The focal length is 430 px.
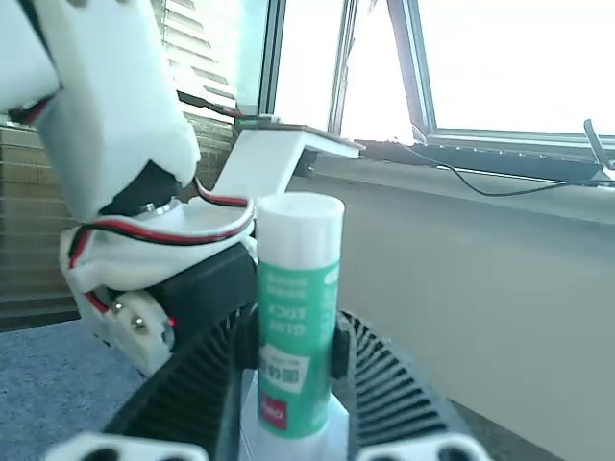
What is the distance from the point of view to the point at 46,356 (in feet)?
1.438

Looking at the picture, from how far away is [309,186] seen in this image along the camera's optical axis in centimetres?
70.4

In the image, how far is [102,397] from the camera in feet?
1.276

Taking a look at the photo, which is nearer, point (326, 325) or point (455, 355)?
point (326, 325)

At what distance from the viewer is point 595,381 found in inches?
16.83

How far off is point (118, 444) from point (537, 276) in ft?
1.549

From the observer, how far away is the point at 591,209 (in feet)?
1.388

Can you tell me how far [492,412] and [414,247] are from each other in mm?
213

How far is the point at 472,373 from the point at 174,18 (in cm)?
63.5

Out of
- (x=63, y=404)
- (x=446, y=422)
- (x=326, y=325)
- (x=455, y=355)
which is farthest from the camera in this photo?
(x=455, y=355)

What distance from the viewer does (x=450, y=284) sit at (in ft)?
1.749

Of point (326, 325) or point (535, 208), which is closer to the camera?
point (326, 325)

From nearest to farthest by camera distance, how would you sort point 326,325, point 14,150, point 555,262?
point 326,325
point 555,262
point 14,150

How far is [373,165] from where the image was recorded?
604mm

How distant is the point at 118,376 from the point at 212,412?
39.5 centimetres

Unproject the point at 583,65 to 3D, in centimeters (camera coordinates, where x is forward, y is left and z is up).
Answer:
(54.5, -33.3, 20.8)

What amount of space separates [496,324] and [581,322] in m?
0.087

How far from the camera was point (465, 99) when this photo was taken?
0.668 metres

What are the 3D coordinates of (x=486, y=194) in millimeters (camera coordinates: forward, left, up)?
(496, -192, 42)

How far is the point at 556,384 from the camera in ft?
1.483

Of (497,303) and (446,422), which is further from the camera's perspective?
(497,303)

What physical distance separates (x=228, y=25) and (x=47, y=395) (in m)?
0.570

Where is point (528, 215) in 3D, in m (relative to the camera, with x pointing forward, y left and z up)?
(0.466, -0.225, 0.016)
